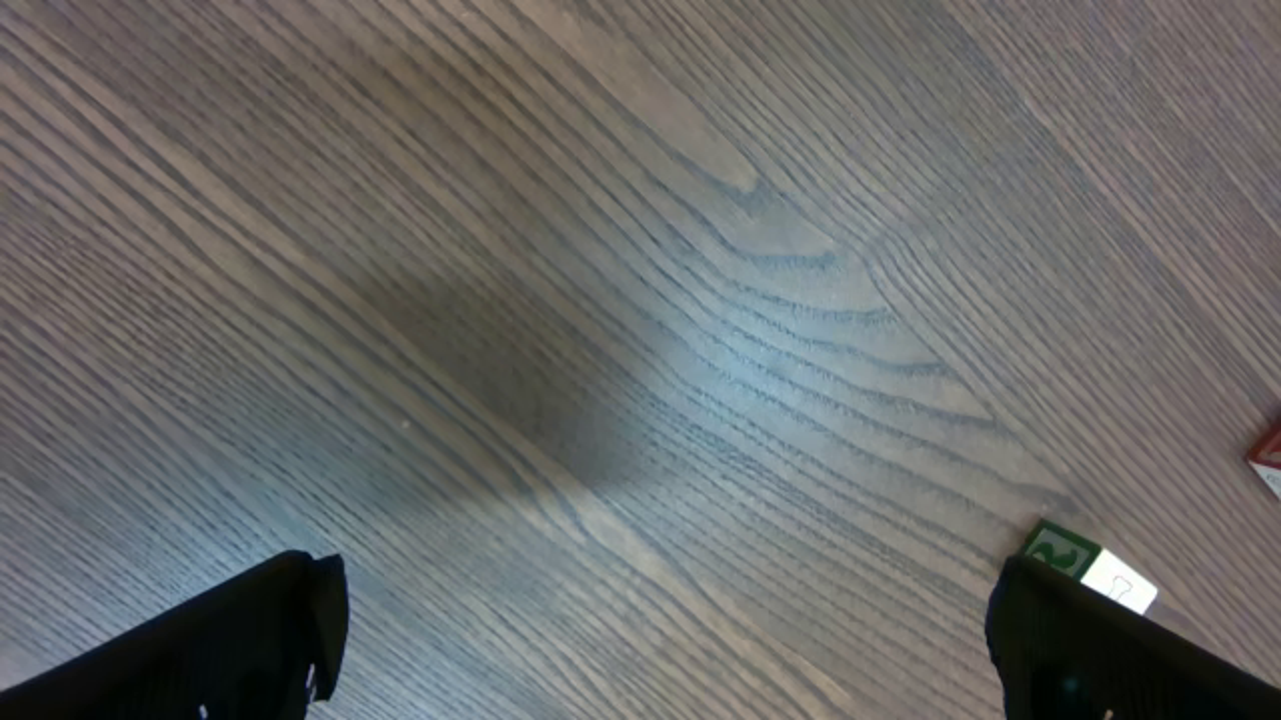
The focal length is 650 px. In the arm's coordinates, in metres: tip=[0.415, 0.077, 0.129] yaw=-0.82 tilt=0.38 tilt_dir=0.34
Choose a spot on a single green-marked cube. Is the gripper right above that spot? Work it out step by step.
Single green-marked cube: pixel (1083, 561)
Spot straight below the gripper: (578, 416)
Offset right in the image ≈ 0.184 m
Offset up in the image ≈ -0.053 m
Image right, in the arm's axes = (cos(yaw), sin(yaw)) = (cos(-0.82), sin(-0.82)) = (0.682, -0.731)
Image up, in the arm's axes = (-sin(yaw), cos(yaw)) = (0.731, 0.682)
Move = offset right * image right + offset up * image up = 0.184 * (0.682, -0.731) + (-0.053) * (0.731, 0.682) = (0.087, -0.171) m
Goal = tip + move = (0.415, 0.077) + (0.087, -0.171) = (0.502, -0.094) m
Length of the move = sqrt(0.087^2 + (-0.171)^2) = 0.192 m
Lined up (within 0.02 m)? 0.192 >= 0.02, so no
